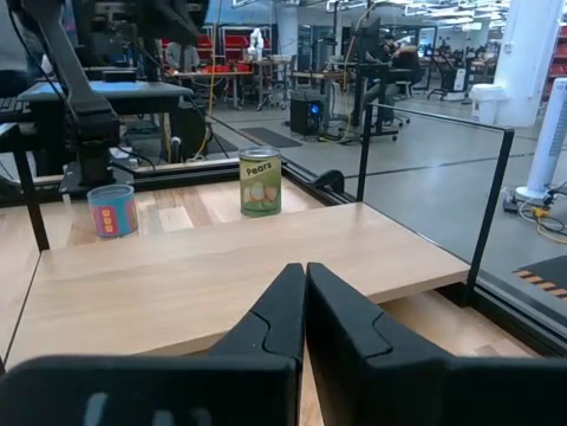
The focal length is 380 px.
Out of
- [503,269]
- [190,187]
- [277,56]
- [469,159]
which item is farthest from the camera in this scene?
[277,56]

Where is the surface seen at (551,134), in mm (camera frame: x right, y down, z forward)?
(2183, -643, 3178)

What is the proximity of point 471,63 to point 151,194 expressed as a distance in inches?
215.49

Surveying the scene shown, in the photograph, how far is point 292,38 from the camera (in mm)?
4714

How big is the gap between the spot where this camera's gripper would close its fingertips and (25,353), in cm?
24.2

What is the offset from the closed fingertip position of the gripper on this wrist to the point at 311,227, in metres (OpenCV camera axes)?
(0.026, -0.002, 0.350)

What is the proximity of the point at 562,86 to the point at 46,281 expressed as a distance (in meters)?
3.76

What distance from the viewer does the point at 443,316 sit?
0.38 meters

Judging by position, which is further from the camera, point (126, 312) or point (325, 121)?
point (325, 121)

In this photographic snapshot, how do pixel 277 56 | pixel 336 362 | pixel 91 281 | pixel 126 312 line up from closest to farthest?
pixel 336 362 → pixel 126 312 → pixel 91 281 → pixel 277 56

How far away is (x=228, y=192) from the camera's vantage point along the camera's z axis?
27.24 inches

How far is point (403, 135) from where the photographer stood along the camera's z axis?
510.2 centimetres

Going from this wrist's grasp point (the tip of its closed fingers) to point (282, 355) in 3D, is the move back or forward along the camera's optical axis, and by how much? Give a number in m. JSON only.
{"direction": "back", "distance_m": 0.052}

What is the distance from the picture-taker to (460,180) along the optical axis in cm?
368.9

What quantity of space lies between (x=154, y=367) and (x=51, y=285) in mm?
352

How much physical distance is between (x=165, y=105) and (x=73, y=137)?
0.62 meters

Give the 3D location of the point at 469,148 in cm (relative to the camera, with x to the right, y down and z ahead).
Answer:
(219.3, -76.1, 458.1)

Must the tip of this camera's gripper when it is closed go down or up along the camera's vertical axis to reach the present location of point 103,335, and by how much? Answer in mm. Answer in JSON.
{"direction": "down", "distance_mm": 69}

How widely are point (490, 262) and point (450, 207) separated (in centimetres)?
77.5

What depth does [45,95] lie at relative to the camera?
99.8cm

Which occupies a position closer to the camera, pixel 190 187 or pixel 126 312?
pixel 126 312

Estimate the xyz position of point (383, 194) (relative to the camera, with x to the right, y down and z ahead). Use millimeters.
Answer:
(848, -156, 3297)

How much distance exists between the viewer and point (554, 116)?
3.13 metres

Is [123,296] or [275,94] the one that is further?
[275,94]

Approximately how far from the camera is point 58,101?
101.1cm

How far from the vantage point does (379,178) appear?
12.336 feet

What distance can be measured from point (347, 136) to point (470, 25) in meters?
2.14
